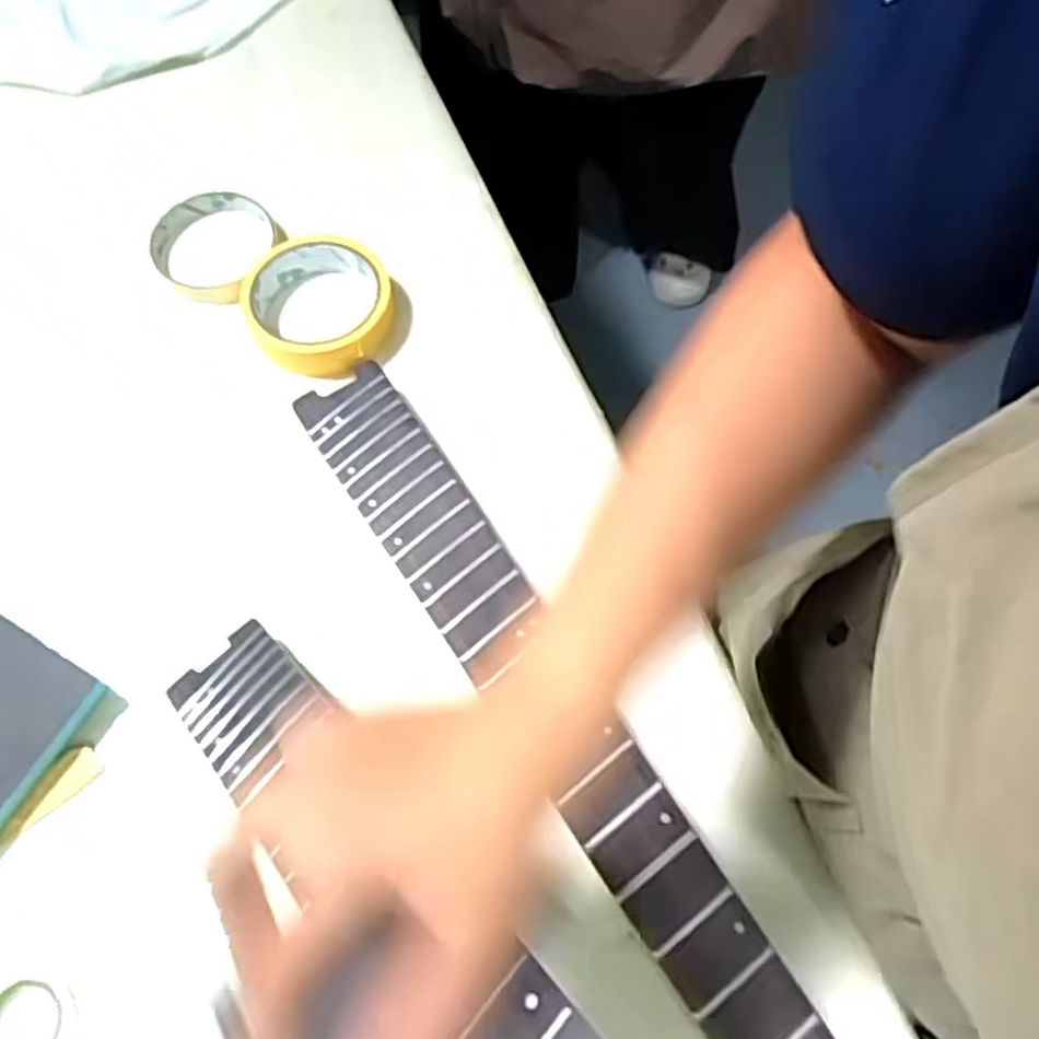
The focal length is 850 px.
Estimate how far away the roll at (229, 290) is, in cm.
56.3
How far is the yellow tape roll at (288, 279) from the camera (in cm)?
52.7
